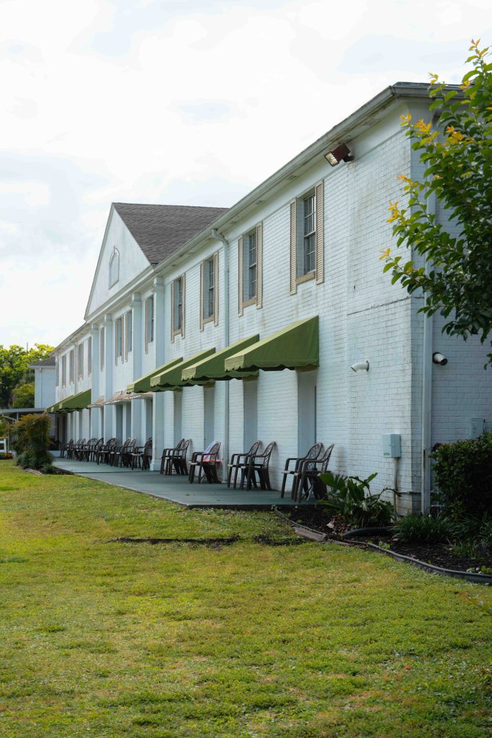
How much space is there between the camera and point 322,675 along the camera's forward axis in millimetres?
5285

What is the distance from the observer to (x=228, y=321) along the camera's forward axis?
20.4 meters

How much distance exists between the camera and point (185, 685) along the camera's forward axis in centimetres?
512

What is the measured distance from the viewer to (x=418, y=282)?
641cm

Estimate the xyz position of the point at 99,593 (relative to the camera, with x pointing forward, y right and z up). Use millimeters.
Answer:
(7820, -1285, -1962)

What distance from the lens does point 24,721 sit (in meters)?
4.57

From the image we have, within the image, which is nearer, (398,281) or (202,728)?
(202,728)

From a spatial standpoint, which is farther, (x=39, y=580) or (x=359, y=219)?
(x=359, y=219)

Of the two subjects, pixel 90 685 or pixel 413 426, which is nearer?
pixel 90 685

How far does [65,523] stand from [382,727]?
9.44 metres

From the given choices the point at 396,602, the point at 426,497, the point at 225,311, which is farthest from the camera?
the point at 225,311

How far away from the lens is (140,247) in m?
28.8

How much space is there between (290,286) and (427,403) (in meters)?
5.55

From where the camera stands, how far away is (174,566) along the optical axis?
30.1ft

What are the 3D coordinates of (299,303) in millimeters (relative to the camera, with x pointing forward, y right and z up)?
(16359, 975, 1205)

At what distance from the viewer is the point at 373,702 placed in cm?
479

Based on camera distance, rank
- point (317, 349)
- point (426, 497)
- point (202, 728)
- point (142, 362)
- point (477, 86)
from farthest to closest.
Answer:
point (142, 362) > point (317, 349) > point (426, 497) > point (477, 86) > point (202, 728)

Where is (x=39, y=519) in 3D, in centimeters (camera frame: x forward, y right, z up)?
(1397, -322, -236)

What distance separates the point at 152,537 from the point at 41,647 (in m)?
5.24

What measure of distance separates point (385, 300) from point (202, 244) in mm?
10094

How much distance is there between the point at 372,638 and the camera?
6055 millimetres

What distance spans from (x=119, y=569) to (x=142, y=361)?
68.8ft

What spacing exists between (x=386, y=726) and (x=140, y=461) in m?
25.4
